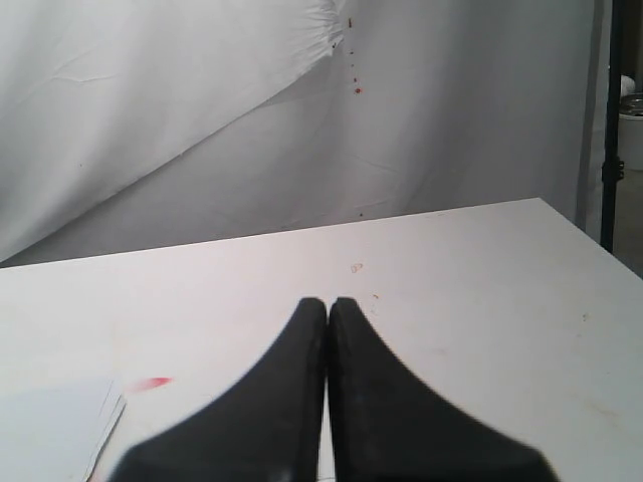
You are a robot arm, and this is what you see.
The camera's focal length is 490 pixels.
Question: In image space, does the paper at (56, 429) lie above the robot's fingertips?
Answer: no

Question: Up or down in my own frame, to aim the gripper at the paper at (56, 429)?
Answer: down

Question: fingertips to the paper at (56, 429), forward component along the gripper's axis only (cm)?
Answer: approximately 21.7 cm

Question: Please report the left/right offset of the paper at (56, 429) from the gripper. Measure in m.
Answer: left by 0.209 m

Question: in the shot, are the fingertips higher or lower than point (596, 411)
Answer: higher

